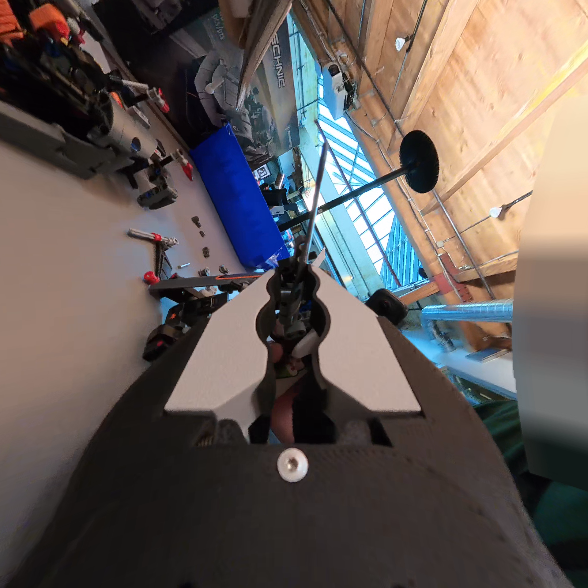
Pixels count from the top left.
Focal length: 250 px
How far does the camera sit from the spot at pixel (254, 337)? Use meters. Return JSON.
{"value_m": 0.085}

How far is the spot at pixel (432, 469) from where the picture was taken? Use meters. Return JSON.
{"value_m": 0.052}

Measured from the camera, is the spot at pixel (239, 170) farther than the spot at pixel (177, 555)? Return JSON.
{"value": true}

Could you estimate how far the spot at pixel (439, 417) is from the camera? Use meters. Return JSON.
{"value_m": 0.061}

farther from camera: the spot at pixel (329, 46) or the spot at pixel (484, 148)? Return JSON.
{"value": "spot at pixel (329, 46)"}

